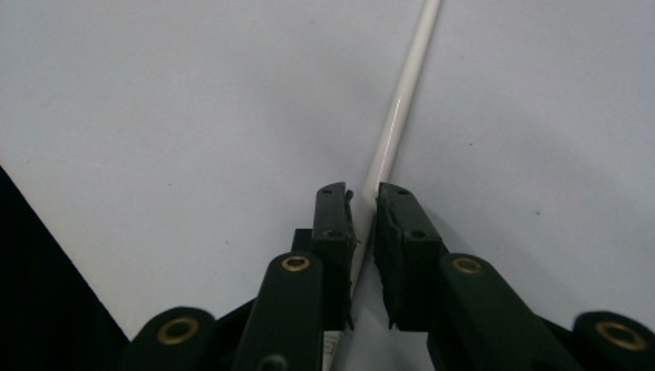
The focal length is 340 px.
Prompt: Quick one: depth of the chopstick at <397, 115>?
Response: approximately 122 mm

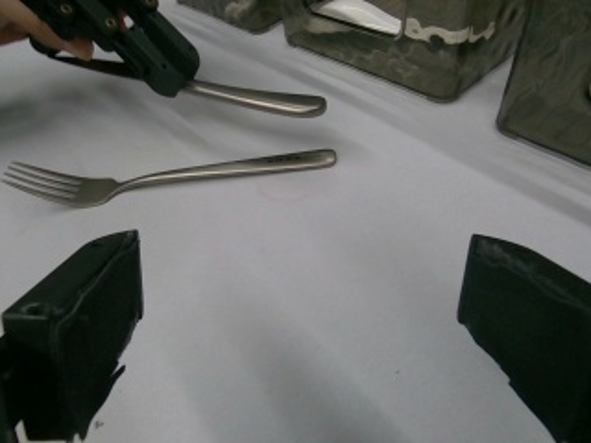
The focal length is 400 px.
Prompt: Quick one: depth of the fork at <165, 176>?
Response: approximately 232 mm

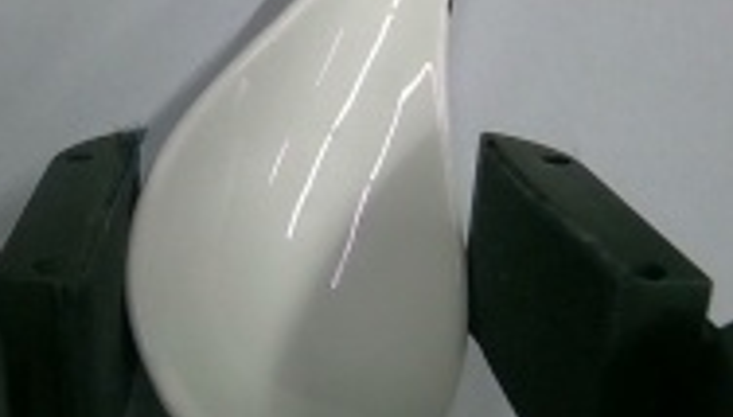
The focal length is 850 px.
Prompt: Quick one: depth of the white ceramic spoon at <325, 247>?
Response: approximately 93 mm

